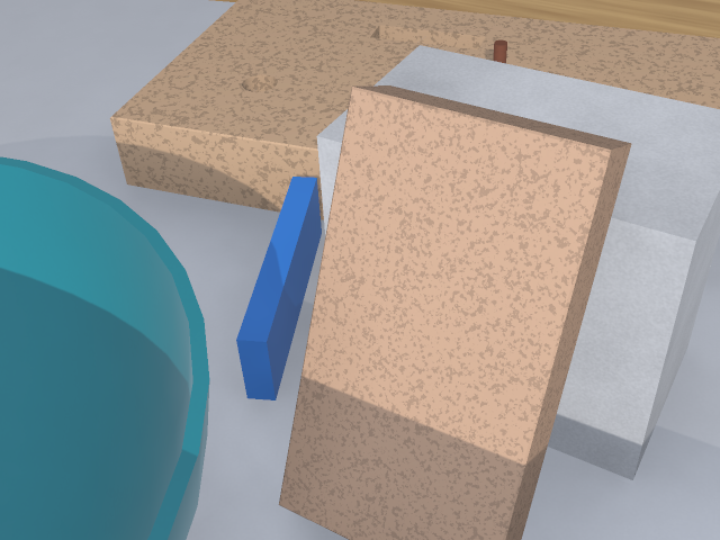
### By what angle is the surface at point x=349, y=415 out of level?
roughly 65 deg

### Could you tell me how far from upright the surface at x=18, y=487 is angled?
roughly 74 deg

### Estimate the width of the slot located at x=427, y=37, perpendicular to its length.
roughly 0.5 in

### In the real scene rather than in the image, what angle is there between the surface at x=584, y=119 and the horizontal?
roughly 0 deg

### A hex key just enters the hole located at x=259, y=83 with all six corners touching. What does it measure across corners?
roughly 0.5 in

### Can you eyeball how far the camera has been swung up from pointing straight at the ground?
roughly 50 deg

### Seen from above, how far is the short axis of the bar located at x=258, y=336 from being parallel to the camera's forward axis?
roughly 82 deg

